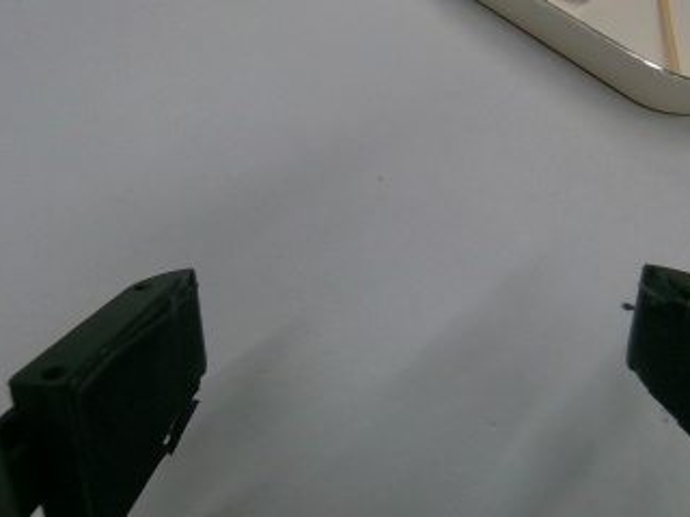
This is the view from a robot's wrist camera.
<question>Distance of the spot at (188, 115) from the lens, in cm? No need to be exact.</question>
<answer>about 16cm</answer>
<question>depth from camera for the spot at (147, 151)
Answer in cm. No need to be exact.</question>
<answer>about 15cm</answer>
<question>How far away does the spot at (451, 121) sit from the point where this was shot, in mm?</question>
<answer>about 160mm</answer>
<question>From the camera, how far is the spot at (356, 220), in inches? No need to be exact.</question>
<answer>about 5in</answer>
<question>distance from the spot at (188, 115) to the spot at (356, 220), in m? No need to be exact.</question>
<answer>about 0.07m</answer>
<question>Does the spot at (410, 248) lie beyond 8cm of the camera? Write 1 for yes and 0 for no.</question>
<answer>1</answer>
